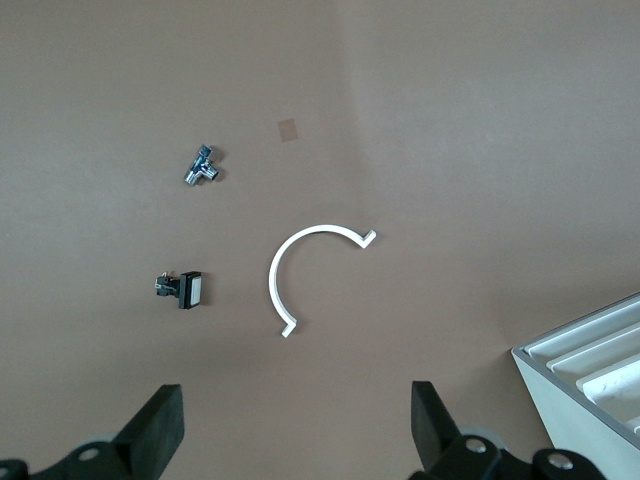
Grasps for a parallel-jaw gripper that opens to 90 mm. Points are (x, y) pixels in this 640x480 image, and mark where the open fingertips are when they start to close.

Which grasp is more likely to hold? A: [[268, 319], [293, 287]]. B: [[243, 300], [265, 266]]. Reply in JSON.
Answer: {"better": "A", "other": "misses"}

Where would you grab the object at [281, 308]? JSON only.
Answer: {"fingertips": [[279, 238], [294, 252]]}

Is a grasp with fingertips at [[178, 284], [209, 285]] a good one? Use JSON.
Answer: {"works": true}

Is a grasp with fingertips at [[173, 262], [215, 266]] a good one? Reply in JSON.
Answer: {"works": false, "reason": "slips"}

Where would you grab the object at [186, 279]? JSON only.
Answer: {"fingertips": [[192, 261], [194, 314]]}

